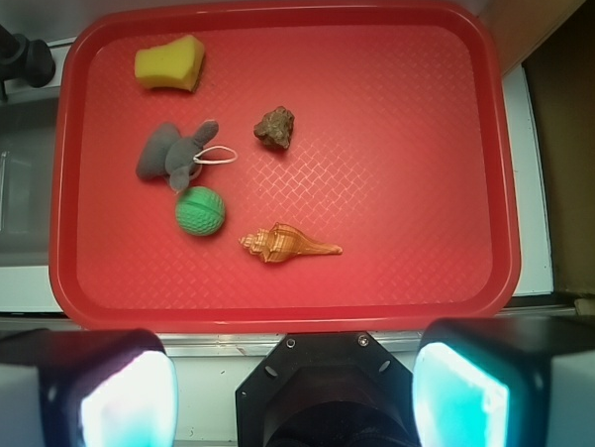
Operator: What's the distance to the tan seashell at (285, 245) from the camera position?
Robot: 26.1 cm
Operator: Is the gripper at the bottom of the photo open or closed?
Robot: Open
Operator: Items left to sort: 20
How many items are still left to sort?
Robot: 20 items
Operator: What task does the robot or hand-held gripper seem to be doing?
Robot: It seems to be picking up or placing small objects on a tray.
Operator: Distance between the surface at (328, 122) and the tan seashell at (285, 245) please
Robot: 12.2 cm
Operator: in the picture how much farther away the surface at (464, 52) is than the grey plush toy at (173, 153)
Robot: 5.6 cm
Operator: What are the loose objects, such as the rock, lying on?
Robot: Tray
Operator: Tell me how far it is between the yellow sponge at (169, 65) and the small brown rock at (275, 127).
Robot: 10.9 cm
